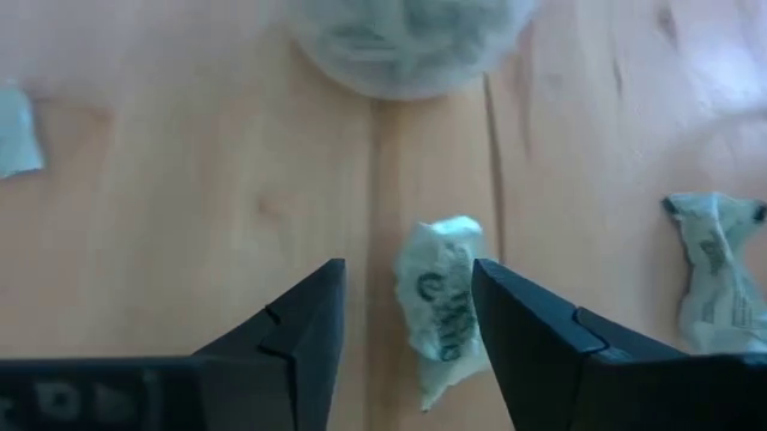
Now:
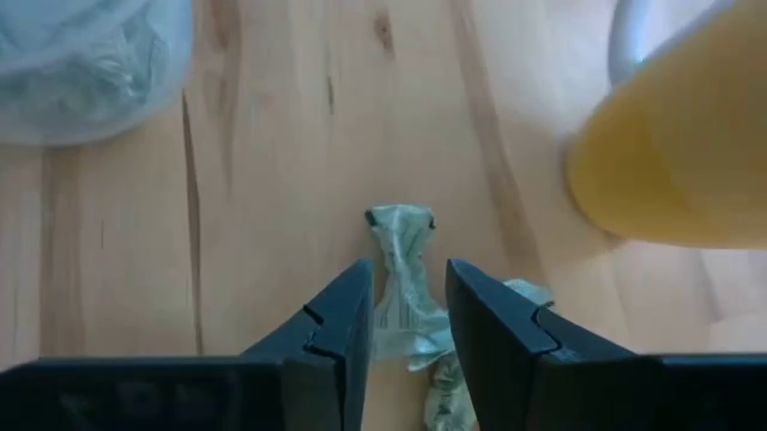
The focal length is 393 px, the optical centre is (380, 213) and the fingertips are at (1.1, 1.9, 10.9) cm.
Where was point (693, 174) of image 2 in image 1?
out of view
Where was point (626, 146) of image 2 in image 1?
out of view
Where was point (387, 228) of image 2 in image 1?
[701, 216]
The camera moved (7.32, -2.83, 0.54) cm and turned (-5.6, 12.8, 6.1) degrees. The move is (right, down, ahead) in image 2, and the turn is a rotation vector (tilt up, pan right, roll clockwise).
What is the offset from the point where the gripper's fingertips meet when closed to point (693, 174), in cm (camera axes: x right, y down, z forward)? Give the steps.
In image 1: out of view, so can't triangulate
Depth by eye ≈ 11.9 cm
Right of the camera = (x - centre x) × depth / focal length = (693 - 380) × 11.9 / 393 = 9.5 cm
Down from the camera = (y - centre y) × depth / focal length = (174 - 213) × 11.9 / 393 = -1.2 cm
Offset = (right, down, depth) - fingertips = (9.5, -1.2, 11.9) - (1.1, 1.9, 10.9) = (8.4, -3.1, 1.0) cm
Between the fingers? no
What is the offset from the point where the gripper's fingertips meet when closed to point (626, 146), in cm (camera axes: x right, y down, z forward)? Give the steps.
In image 1: out of view, so can't triangulate
Depth by eye ≈ 14.0 cm
Right of the camera = (x - centre x) × depth / focal length = (626 - 380) × 14.0 / 393 = 8.8 cm
Down from the camera = (y - centre y) × depth / focal length = (146 - 213) × 14.0 / 393 = -2.4 cm
Offset = (right, down, depth) - fingertips = (8.8, -2.4, 14.0) - (1.1, 1.9, 10.9) = (7.7, -4.3, 3.1) cm
Between the fingers? no
